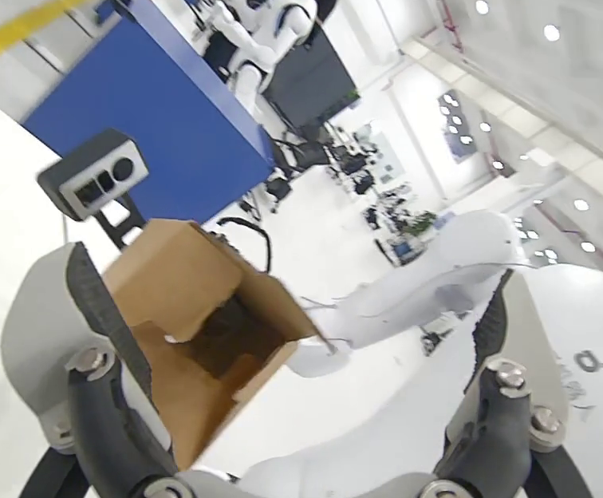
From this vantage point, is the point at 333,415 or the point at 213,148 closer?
the point at 213,148

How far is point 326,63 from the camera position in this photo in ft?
18.296

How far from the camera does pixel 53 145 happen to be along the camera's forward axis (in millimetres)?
1109

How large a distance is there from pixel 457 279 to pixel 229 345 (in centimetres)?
40.6

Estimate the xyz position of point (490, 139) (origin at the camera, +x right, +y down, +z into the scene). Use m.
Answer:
(3.235, -1.875, 6.459)

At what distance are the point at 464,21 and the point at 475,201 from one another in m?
2.971

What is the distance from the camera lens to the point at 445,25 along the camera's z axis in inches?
259.99

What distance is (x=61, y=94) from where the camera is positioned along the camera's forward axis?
3.385 feet

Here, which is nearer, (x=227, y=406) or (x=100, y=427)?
(x=100, y=427)

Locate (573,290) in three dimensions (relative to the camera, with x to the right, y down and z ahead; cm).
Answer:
(26.9, 4.0, 36.8)

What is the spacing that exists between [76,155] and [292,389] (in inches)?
95.70

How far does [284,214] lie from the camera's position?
13.419ft

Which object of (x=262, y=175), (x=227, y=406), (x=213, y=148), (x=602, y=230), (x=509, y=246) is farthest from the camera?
(x=602, y=230)

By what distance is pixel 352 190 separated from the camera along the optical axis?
662.1 cm

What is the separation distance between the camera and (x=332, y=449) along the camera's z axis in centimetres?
48.5

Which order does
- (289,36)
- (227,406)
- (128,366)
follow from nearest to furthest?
1. (128,366)
2. (227,406)
3. (289,36)

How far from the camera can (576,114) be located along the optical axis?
16.291 ft

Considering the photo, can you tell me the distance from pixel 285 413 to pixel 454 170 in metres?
5.656

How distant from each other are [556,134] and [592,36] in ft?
5.180

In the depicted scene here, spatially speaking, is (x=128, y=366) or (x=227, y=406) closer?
(x=128, y=366)

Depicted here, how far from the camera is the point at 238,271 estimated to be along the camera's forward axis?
6.72 inches

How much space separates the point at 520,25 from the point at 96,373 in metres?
6.535

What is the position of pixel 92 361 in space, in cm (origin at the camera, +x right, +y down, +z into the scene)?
(-4.3, 2.3, 7.7)
